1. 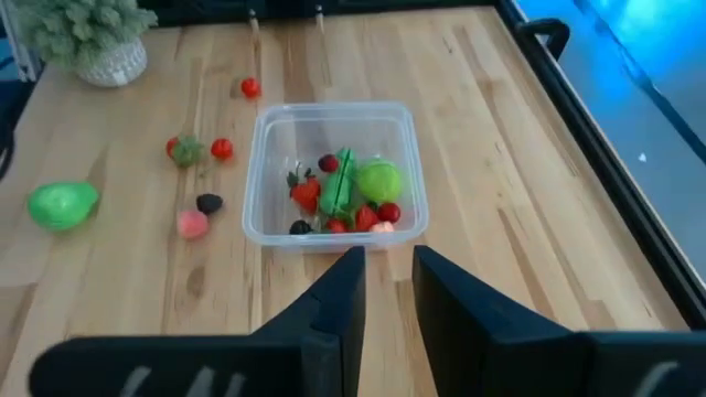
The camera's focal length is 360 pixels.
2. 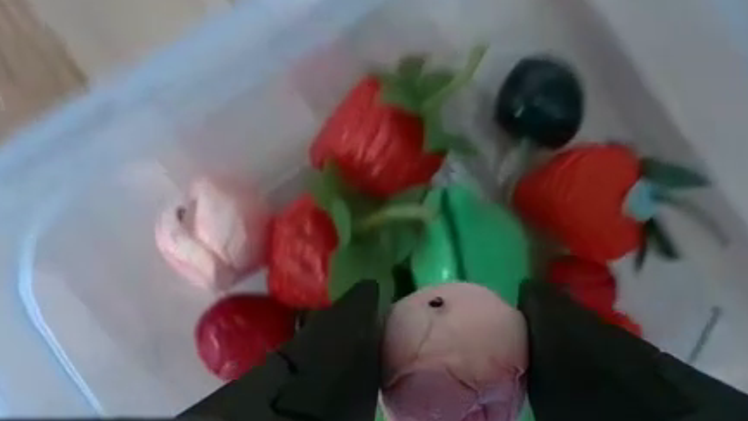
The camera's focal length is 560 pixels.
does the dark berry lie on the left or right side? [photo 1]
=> left
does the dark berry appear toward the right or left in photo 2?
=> right
